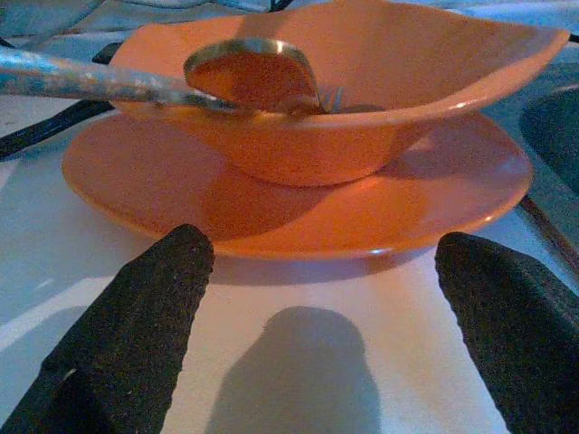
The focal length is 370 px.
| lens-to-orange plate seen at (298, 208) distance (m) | 0.162 |
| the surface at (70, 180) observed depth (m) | 0.165 |
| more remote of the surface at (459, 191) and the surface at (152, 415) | surface at (459, 191) |
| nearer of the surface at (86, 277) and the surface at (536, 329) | surface at (536, 329) |
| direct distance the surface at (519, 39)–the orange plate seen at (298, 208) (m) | 0.119 |
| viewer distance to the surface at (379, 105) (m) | 0.223 |
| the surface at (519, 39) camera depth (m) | 0.155 |
